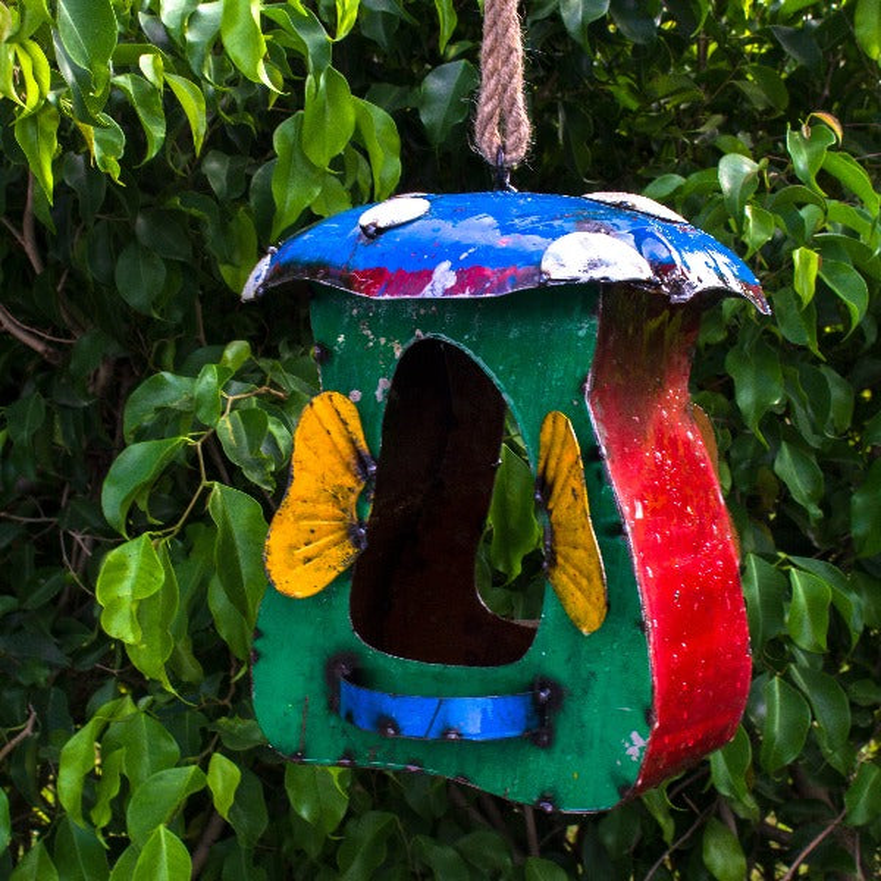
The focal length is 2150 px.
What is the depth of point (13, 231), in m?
1.359
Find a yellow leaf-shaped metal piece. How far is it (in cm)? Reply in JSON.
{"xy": [571, 526], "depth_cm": 90.2}
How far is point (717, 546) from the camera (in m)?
0.963
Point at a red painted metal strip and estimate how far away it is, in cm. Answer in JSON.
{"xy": [673, 530], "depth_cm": 93.1}
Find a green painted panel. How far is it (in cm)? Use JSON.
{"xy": [558, 652], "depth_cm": 93.0}
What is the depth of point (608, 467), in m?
0.907
